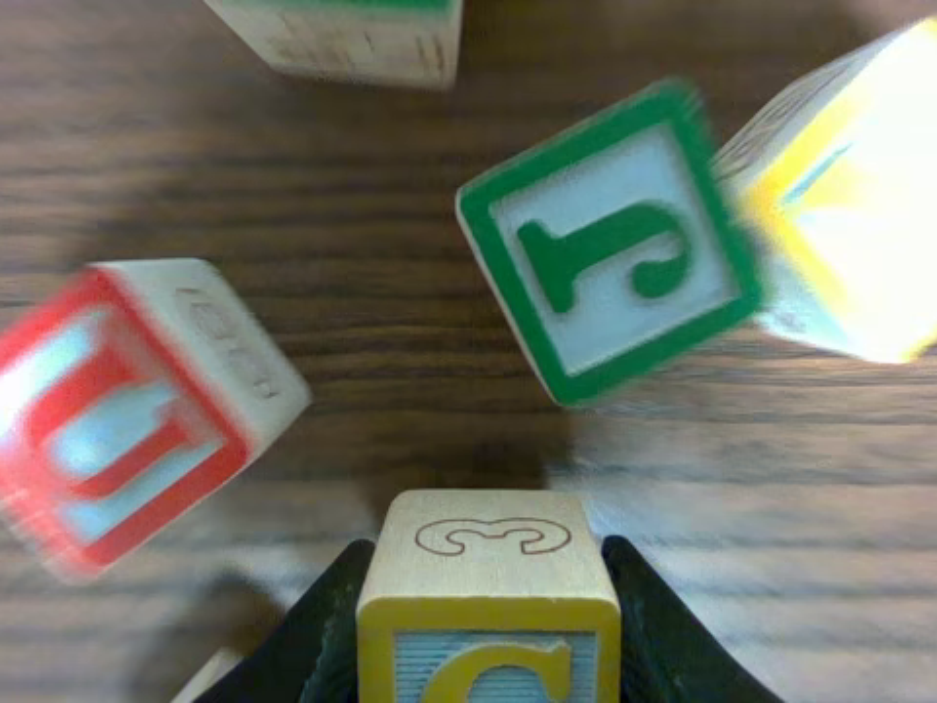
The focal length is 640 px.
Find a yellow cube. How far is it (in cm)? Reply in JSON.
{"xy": [487, 614], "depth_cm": 7.2}
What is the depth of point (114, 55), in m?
0.098
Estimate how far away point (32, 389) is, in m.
0.076
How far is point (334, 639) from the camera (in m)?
0.066
